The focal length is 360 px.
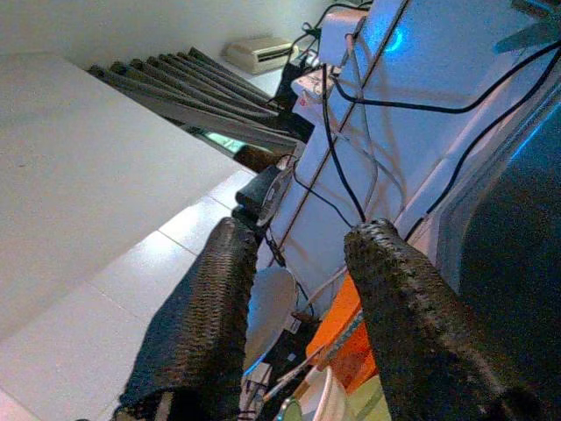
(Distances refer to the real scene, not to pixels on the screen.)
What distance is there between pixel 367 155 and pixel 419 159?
3.14 inches

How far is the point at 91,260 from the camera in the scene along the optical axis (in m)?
0.94

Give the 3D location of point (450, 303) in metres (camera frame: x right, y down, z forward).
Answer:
(0.033, 0.019, 0.067)

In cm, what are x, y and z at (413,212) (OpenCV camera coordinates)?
(21.4, 1.4, 56.3)

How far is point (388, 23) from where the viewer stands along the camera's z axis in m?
0.44

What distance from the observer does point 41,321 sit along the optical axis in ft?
2.65

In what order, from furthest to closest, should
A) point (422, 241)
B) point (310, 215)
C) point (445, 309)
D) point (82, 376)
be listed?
point (82, 376) > point (310, 215) > point (422, 241) > point (445, 309)

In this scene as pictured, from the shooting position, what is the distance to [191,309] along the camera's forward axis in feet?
0.21

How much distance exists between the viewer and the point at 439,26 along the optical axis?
432 mm

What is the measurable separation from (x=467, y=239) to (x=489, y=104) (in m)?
0.18

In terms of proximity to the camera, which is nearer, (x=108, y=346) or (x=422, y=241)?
(x=422, y=241)

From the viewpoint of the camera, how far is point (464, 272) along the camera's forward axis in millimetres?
363

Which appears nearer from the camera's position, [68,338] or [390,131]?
[390,131]

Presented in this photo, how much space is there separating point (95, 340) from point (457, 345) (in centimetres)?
93.5

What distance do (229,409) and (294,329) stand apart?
2.367ft

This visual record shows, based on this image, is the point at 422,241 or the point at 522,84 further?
the point at 422,241

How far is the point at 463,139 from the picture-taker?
487 millimetres

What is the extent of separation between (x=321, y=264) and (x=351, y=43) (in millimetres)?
421

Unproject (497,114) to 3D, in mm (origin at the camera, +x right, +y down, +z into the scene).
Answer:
(276, -115, 443)

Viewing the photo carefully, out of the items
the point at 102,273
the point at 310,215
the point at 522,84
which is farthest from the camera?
the point at 102,273

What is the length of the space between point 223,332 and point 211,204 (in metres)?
1.18

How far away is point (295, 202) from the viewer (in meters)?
0.64

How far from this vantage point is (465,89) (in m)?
0.46
